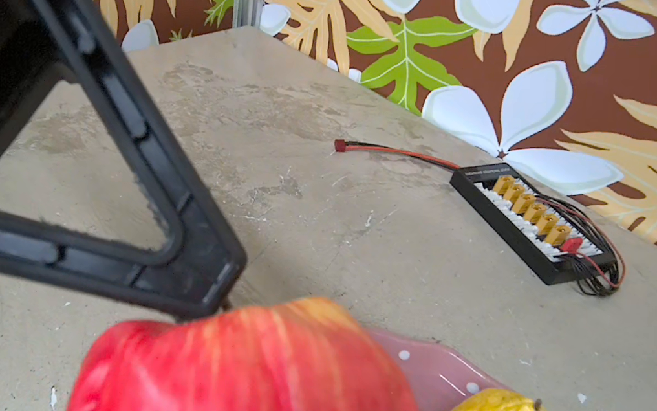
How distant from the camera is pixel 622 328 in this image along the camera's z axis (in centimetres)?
40.4

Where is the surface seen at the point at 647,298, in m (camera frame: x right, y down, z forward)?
(0.263, 0.075, 0.440)

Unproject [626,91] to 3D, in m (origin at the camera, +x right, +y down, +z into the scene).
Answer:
(0.286, -0.105, 0.515)

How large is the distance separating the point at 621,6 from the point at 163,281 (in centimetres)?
54.7

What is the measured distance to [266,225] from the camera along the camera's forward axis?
1.286 ft

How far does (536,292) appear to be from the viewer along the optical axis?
1.355ft

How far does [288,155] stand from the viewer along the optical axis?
1.582 ft

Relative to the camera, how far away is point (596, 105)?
1.750ft

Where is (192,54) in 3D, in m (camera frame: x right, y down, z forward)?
(-0.204, -0.209, 0.624)

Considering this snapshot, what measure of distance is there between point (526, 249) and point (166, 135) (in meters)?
0.413

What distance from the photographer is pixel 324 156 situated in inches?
19.57

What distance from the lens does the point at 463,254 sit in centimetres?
42.8

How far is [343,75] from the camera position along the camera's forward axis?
2.205 feet

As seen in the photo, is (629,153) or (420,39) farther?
(420,39)

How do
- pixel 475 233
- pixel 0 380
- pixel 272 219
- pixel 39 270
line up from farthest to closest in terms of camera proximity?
1. pixel 475 233
2. pixel 272 219
3. pixel 0 380
4. pixel 39 270

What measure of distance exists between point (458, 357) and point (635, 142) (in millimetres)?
344

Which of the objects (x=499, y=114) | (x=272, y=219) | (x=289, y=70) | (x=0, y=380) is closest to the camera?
(x=0, y=380)

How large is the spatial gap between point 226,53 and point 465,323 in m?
0.489

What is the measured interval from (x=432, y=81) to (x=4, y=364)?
22.72 inches

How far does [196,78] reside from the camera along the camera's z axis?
0.572 meters

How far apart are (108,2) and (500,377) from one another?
63.3cm

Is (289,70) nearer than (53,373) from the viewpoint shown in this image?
No
